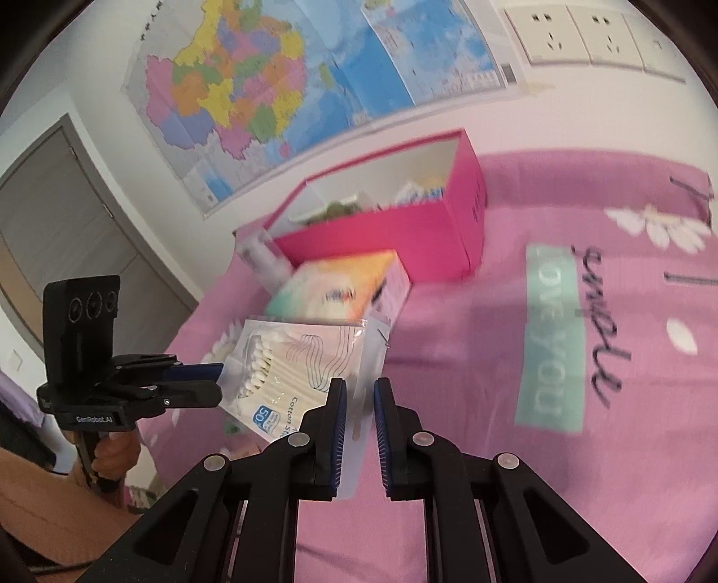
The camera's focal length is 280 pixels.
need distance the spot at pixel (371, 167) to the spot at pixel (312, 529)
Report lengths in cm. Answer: 42.8cm
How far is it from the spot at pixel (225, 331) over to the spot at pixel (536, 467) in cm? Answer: 44.2cm
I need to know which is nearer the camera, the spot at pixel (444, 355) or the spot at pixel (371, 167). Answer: the spot at pixel (444, 355)
